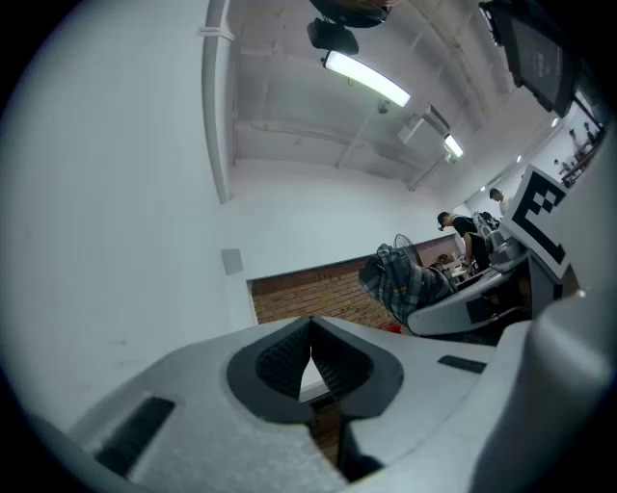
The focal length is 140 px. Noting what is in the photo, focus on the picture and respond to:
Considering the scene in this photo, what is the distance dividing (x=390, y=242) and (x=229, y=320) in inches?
87.82

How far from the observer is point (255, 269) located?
1.29 m

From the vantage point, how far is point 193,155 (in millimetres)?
545

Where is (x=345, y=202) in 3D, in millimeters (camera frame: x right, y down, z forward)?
(539, -638, 2081)

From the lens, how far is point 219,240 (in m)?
1.08

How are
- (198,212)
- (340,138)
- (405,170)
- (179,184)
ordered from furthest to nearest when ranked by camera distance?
(405,170) → (340,138) → (198,212) → (179,184)

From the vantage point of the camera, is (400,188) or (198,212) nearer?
(198,212)

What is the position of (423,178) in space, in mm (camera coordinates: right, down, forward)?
(3161, -1855, 3209)

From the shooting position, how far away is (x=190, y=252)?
52.5cm

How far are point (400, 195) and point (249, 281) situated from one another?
11.020 feet

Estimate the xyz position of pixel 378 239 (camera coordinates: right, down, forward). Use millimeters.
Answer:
(991, -89, 1973)

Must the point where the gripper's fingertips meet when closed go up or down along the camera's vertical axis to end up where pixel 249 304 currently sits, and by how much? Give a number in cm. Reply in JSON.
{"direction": "down", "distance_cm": 44.0}

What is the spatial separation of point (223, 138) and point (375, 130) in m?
2.36

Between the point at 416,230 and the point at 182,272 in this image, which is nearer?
the point at 182,272

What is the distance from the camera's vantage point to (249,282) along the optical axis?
133.2 cm

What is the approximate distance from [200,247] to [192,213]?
0.598 feet

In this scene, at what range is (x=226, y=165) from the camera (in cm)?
128.3

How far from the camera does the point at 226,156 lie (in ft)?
4.15

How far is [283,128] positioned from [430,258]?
3.54 metres

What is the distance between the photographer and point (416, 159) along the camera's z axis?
8.975ft

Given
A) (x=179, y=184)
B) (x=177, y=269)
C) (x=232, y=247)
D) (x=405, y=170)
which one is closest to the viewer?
(x=177, y=269)

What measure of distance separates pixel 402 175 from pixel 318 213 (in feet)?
9.65

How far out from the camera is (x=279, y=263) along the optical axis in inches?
54.55

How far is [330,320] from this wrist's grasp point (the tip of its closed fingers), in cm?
1.5

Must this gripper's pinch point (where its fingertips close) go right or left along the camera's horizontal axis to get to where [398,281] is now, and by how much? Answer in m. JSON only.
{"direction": "right", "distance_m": 0.085}

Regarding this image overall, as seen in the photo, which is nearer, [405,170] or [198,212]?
[198,212]

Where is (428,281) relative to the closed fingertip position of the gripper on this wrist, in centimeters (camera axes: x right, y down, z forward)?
(11.7, -1.5, 1.5)
